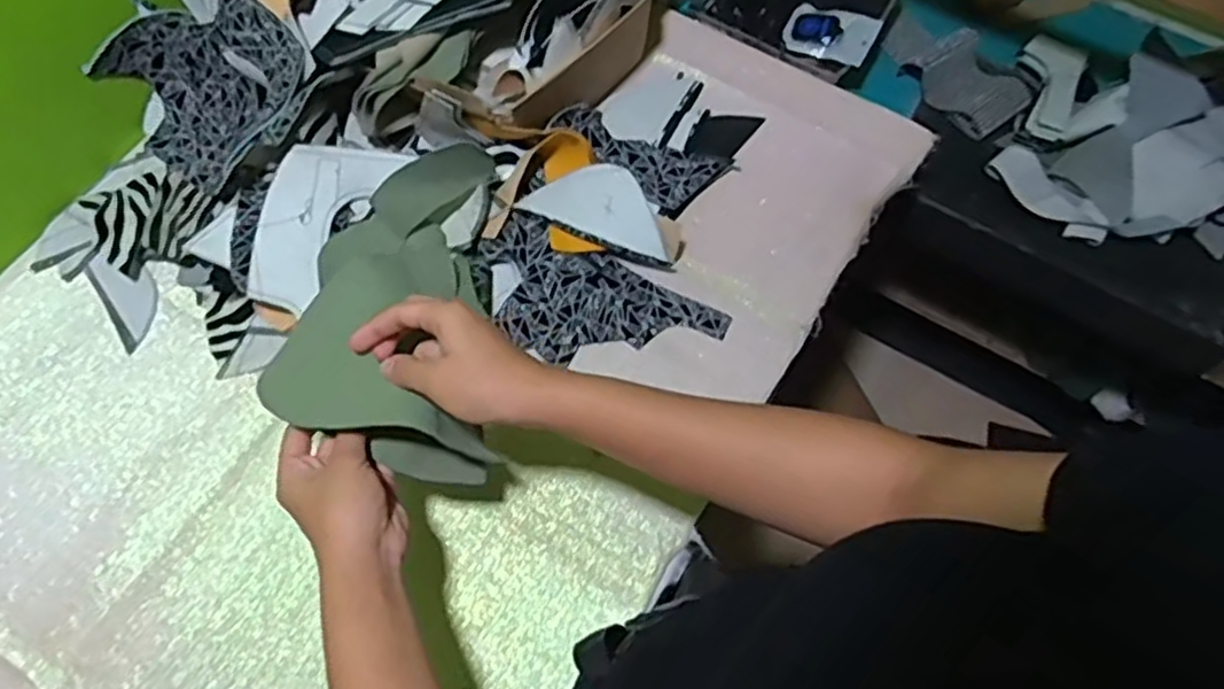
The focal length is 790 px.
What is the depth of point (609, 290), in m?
0.645
